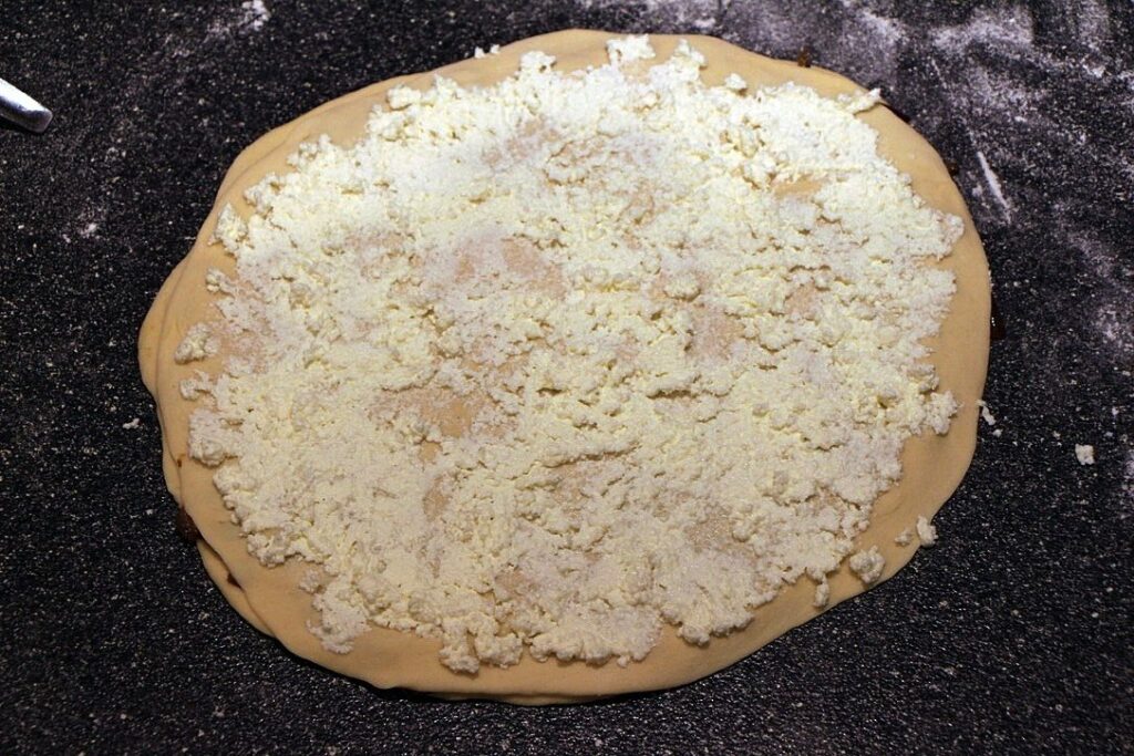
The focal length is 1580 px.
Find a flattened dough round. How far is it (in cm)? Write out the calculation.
Location: (562, 676)
Opposite edges: (167, 466), (983, 330)
Size in pixels = sqrt((983 - 167)**2 + (466 - 330)**2) = 827 px
Real size ~ 29.9 cm
Distance = focal length * real size / size in pixels = 1580 * 29.9 / 827 = 57.1 cm
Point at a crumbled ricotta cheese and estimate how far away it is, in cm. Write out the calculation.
Location: (571, 355)
Opposite edges: (192, 439), (951, 276)
Size in pixels = sqrt((951 - 192)**2 + (439 - 276)**2) = 776 px
Real size ~ 28.1 cm
Distance = focal length * real size / size in pixels = 1580 * 28.1 / 776 = 57.2 cm
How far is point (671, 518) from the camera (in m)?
0.55
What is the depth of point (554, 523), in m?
0.55
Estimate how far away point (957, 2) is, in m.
0.66
